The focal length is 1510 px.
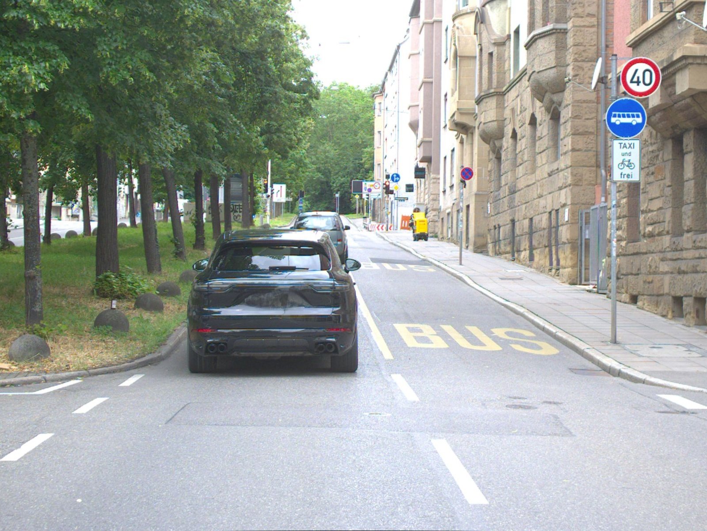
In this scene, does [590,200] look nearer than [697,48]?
No

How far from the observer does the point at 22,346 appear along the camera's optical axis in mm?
18653

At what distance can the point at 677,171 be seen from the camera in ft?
88.7

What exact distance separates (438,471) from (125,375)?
7898mm

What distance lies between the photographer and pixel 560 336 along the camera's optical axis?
24.8m

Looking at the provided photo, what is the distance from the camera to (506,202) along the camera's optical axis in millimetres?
53219

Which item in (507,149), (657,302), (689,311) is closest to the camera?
(689,311)

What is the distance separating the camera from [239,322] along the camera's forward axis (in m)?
16.4

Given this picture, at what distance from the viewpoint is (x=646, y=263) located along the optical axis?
29.6 meters

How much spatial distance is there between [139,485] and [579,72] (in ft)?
98.3

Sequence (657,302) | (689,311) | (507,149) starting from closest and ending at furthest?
(689,311)
(657,302)
(507,149)

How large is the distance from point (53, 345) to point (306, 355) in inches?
123

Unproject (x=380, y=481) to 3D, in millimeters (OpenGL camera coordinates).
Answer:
(173, -1384, -9803)

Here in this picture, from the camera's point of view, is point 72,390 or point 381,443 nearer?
point 381,443

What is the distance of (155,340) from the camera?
20.4 meters

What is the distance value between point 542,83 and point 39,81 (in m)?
25.1

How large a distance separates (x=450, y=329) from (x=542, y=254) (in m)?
19.9

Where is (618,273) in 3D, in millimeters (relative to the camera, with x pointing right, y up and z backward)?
(5930, -175, -33951)

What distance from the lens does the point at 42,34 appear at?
18863mm

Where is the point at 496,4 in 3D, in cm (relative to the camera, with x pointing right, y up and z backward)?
(489, 882, -5161)

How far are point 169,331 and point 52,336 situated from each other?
277cm

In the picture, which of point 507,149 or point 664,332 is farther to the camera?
point 507,149

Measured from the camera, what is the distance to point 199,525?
8.01 meters
